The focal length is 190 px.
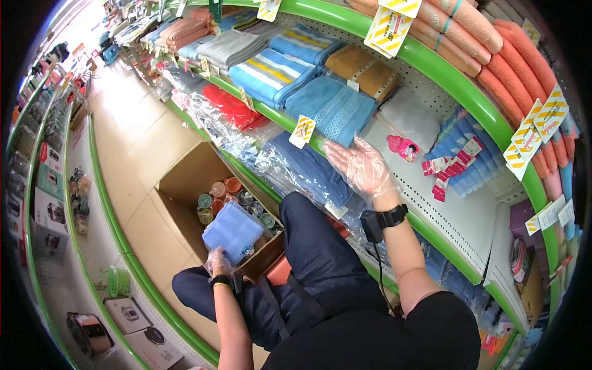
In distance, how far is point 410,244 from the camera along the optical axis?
13.06 inches

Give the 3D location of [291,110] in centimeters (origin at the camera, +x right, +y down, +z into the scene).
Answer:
(-1.4, -16.3, 41.4)

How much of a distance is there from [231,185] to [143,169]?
0.852m

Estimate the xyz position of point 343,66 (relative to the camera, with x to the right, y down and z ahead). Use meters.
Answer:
(0.123, -0.301, 0.424)

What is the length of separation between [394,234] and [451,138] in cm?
28.6

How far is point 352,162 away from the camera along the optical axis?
0.387 m

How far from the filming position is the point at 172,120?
1317 mm

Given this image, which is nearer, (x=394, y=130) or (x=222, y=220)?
(x=394, y=130)

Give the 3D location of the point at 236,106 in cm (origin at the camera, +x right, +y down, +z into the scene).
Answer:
(-26.2, -32.5, 75.1)

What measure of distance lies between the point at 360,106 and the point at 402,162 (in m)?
0.188

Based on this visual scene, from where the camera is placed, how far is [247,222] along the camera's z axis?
65.5cm

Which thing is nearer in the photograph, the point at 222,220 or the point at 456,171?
the point at 456,171

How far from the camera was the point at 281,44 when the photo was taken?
47.4cm

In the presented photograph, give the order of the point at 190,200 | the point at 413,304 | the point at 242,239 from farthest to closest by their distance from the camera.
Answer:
the point at 190,200, the point at 242,239, the point at 413,304

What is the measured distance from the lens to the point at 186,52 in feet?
1.696

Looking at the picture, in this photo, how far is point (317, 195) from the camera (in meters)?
0.653

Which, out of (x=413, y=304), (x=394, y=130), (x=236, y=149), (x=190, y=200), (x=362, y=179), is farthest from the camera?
(x=190, y=200)

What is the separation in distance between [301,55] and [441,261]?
92.1cm

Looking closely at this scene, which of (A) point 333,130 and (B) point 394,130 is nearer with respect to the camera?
(A) point 333,130

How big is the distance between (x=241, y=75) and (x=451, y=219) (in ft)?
2.293

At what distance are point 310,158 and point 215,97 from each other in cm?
53.4

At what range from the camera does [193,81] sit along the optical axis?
84.4 centimetres

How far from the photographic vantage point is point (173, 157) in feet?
4.197
